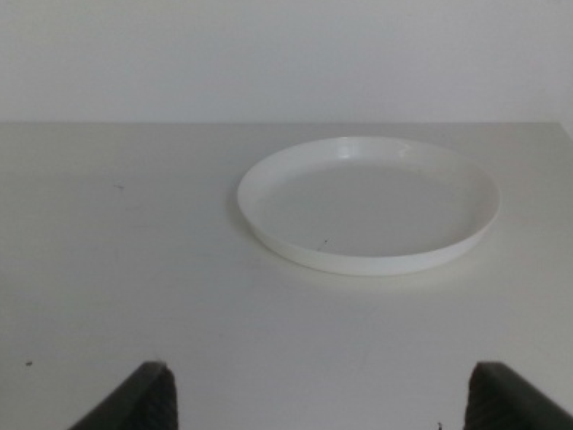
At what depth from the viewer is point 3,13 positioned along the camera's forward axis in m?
0.60

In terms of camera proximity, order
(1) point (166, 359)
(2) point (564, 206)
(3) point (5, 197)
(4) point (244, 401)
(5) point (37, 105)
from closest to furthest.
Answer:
(4) point (244, 401) → (1) point (166, 359) → (2) point (564, 206) → (3) point (5, 197) → (5) point (37, 105)

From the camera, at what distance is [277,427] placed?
0.31 metres

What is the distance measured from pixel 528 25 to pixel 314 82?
19.1 centimetres

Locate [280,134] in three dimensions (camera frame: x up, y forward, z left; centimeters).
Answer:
(7.4, 61.1, 0.5)

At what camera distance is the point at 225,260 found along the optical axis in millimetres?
432

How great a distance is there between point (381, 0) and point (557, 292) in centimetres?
30.3

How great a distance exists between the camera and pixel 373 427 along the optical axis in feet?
1.00

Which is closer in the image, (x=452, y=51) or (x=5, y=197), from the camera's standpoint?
(x=5, y=197)

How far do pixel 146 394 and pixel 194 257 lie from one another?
0.34 m

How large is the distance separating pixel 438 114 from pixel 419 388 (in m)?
0.36

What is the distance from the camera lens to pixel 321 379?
333 mm

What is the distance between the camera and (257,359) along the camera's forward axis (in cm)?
34.8

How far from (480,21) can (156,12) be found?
0.929 ft

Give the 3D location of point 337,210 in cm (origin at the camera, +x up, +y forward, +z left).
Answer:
(0.3, 48.0, -3.7)

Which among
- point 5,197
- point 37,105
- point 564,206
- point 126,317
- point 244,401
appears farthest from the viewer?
point 37,105

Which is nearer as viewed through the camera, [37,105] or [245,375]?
[245,375]

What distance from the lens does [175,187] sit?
526 mm

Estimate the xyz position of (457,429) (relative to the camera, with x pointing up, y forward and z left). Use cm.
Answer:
(-9.8, 30.1, -7.8)

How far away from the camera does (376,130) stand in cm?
62.0

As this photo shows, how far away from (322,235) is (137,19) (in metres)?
0.28

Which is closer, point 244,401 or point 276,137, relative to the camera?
point 244,401

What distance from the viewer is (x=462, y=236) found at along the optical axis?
43.7 cm
